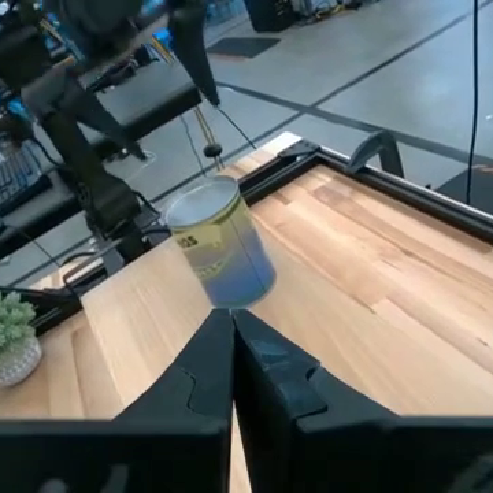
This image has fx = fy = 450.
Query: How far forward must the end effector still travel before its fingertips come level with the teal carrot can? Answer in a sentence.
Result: Only counting the approach direction, the teal carrot can is forward of the fingertip plane by 0.229 metres.
